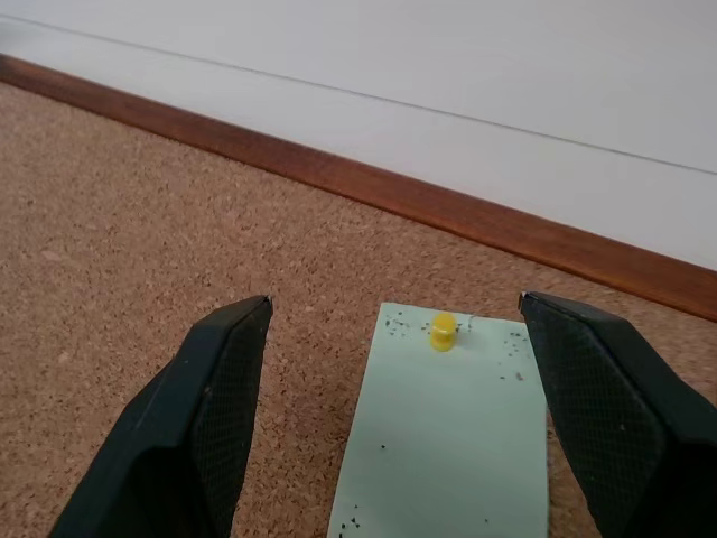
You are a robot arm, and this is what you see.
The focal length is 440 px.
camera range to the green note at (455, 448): 4.5in.
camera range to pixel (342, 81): 9.3in.
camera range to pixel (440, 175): 7.4in.
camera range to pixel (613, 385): 2.7in.
